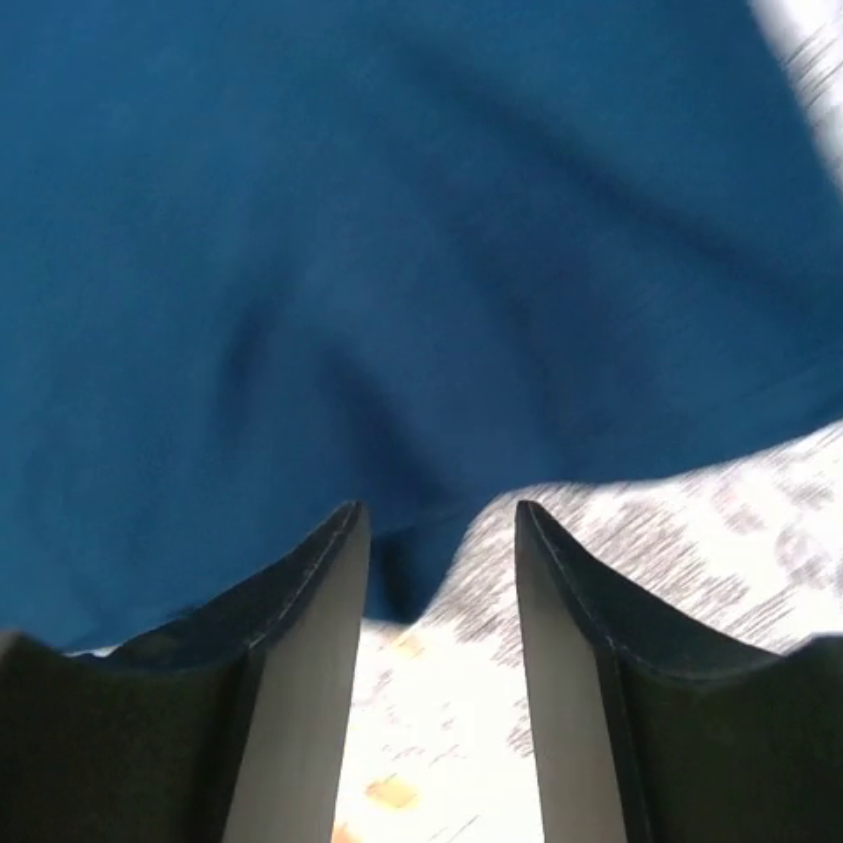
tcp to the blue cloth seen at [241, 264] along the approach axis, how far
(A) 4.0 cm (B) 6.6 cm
(B) 6.6 cm

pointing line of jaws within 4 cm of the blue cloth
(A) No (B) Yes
(A) No

